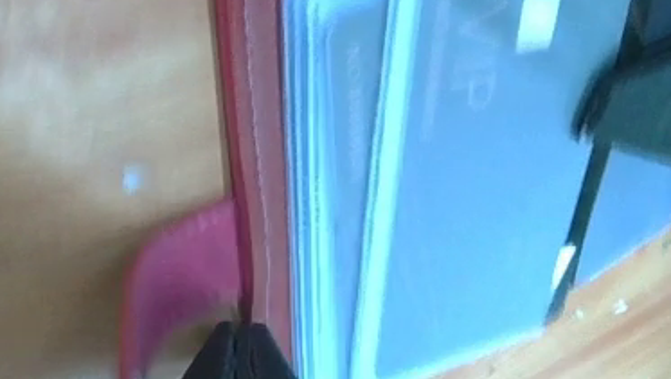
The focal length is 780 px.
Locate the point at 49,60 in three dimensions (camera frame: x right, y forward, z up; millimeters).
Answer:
(-40, 105, 18)

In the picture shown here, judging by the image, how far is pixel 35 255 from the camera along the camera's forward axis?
0.376ft

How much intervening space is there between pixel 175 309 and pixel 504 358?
0.122 m

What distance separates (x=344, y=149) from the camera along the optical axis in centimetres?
13.8

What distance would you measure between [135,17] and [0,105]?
0.92 inches

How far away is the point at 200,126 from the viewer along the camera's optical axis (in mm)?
127

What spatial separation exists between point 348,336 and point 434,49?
59 millimetres

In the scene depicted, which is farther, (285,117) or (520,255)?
(520,255)

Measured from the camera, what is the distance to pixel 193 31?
119 mm

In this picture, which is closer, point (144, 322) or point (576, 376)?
point (144, 322)

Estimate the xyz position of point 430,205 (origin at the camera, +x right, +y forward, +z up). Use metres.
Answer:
(0.018, 0.155, -0.003)

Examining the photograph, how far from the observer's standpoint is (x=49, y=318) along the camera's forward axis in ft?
0.395

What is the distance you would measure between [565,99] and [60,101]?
103 mm

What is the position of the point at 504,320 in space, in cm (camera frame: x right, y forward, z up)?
(3.9, 18.7, -3.1)

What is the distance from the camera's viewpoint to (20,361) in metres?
0.120

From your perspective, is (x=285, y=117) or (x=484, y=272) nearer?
(x=285, y=117)

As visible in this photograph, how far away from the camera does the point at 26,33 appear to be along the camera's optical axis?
0.102 metres

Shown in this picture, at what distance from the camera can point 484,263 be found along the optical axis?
173 millimetres

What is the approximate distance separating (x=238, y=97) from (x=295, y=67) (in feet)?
0.035

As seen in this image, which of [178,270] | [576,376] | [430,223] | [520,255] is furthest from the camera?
[576,376]

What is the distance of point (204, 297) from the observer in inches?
5.47

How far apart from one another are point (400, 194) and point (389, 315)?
0.092 feet

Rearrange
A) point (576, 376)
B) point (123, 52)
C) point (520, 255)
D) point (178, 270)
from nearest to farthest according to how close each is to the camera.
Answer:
point (123, 52)
point (178, 270)
point (520, 255)
point (576, 376)
